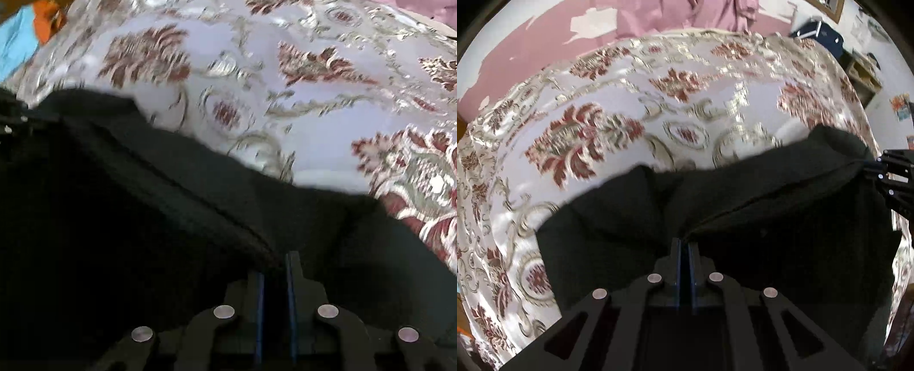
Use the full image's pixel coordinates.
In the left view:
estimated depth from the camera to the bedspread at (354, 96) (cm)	27.9
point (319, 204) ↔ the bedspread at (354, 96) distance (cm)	19.8
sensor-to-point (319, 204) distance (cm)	15.1
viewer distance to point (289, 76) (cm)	39.5
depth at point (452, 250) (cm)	15.2
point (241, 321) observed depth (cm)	7.1
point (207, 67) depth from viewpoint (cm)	34.5
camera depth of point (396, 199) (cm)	18.5
